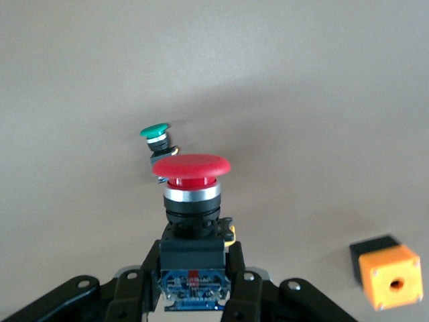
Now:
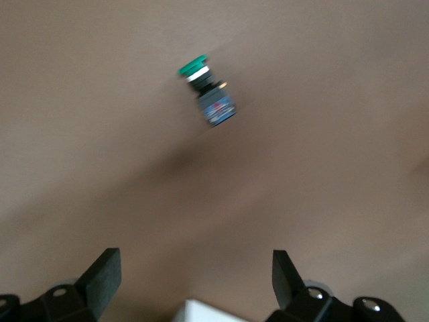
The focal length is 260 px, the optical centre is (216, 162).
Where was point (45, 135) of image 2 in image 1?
[13, 147]
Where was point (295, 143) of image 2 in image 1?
[227, 211]
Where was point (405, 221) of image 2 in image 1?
hidden
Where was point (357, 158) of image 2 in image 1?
[277, 236]
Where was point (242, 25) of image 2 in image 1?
[203, 108]
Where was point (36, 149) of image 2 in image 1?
[2, 156]
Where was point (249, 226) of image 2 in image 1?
hidden
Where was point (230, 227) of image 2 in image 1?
hidden
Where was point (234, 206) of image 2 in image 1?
hidden
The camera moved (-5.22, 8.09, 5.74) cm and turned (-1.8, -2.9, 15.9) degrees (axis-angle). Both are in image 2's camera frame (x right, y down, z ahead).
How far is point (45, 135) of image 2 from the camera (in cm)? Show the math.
Same point in image 1: (13, 147)
Lens distortion: small
Corrected for the turn = (13, 147) rotated by (1.8, 2.9, -15.9) degrees = (36, 192)
Disparity in y = 192 - 135 = 57 px
Pixels from centre = 192 - 162 = 30 px
Depth = (focal length * move down - pixels from centre * move ahead) / disparity = (260 * 8.09 - 30 * 5.74) / 57 = (2103.4 - 172.2) / 57 = 1931.2 / 57 = 33.9 cm
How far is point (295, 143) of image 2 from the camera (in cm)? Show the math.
Same point in image 1: (227, 211)
Lens distortion: small
Corrected for the turn = (227, 211) rotated by (1.8, 2.9, -15.9) degrees = (252, 196)
Disparity in y = 196 - 143 = 53 px
Pixels from centre = 196 - 162 = 34 px
Depth = (focal length * move down - pixels from centre * move ahead) / disparity = (260 * 8.09 - 34 * 5.74) / 53 = (2103.4 - 195.16) / 53 = 1908.24 / 53 = 36.0 cm
